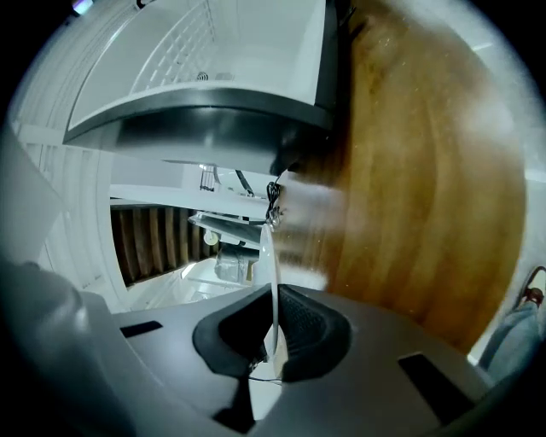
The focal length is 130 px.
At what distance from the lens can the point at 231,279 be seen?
2.579 metres

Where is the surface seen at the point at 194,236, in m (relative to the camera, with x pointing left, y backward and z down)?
(2.165, -3.149, 0.465)

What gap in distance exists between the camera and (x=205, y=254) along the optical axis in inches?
140.62

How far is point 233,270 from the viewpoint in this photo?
8.356 feet

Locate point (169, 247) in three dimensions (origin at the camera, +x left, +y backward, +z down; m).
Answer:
(2.493, -2.541, 0.653)

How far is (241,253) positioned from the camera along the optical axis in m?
2.699

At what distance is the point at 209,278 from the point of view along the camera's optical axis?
145.07 inches

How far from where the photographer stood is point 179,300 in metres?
3.368

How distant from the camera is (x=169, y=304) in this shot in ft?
9.807

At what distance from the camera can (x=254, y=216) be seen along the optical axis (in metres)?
1.440

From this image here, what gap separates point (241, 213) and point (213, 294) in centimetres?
413.6

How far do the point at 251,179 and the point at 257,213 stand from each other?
484 millimetres

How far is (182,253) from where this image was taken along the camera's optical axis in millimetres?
2893

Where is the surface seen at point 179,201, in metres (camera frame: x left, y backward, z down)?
(1.125, -1.327, -0.212)
